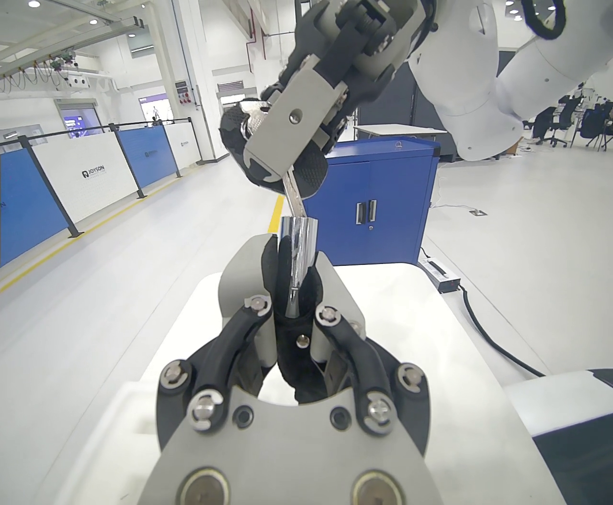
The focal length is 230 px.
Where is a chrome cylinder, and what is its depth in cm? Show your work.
Pixel: (300, 230)
Edges: (294, 317), (299, 217)
Size in the image = sqrt((299 - 294)^2 + (317 - 217)^2) = 100 px
Real size: about 4.8 cm
Distance from the camera = focal length * real size / size in the image = 230 * 4.8 / 100 = 11.0 cm
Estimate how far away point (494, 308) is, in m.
1.183
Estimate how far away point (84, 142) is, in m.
2.796
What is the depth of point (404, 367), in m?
0.074
